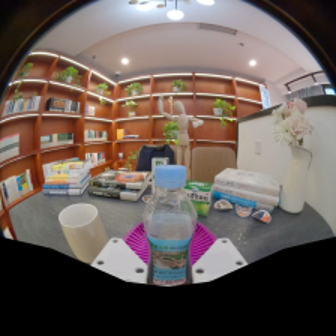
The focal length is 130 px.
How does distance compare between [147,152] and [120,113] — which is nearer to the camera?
[147,152]

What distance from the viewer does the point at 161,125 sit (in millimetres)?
2354

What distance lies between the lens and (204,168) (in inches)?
40.81

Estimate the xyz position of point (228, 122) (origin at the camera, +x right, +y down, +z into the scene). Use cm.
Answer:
(107.9, -81.1, 208.8)

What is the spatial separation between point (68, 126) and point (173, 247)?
7.030 ft

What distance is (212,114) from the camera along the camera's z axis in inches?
84.43

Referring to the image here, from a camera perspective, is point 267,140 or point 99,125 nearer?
point 267,140

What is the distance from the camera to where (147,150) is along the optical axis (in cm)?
108.2

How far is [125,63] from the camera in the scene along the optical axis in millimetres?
1657

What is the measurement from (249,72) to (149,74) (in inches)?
77.85

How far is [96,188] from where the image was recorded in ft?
1.429

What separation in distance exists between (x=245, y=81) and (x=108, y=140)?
3007 millimetres

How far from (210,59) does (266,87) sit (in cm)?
127.1

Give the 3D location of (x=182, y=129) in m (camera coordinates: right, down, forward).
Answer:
(0.042, -0.118, 0.400)

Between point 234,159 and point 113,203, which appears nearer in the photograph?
point 113,203

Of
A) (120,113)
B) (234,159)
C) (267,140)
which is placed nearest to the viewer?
(267,140)

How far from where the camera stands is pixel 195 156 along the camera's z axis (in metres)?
1.039

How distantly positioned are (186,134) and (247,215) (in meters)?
0.307

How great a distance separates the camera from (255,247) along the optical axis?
0.597ft

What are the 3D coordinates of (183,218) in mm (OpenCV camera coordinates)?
(12, 40, 97)

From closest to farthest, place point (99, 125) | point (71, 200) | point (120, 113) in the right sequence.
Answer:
point (71, 200) < point (99, 125) < point (120, 113)

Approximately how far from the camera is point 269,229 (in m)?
0.218

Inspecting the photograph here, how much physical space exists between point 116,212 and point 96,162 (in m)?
2.116
